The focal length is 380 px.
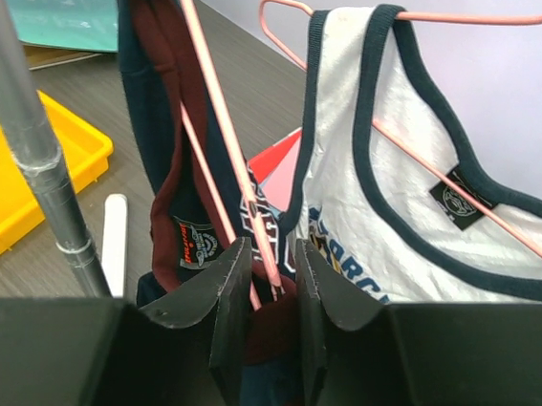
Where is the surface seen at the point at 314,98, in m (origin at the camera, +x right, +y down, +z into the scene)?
(0.034, -0.083, 0.296)

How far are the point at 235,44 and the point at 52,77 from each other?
14.84 inches

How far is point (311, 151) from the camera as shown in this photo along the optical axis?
1.094 ft

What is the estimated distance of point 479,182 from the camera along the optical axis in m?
0.239

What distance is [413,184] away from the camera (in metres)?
0.289

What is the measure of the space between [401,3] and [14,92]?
649 millimetres

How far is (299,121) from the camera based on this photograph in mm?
743

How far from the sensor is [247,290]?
131 mm

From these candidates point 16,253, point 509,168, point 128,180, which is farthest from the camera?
point 509,168

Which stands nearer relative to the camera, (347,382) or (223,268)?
(347,382)

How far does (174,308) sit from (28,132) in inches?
5.61

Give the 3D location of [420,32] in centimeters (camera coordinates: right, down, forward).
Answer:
(26.0, -29.8, 64.1)

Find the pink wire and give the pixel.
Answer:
(217, 96)

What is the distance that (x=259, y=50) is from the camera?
841 mm

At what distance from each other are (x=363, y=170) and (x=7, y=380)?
0.291 m

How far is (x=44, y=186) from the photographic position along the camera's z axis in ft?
0.665

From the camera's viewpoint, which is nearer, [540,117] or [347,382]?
[347,382]

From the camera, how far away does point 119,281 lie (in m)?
0.500
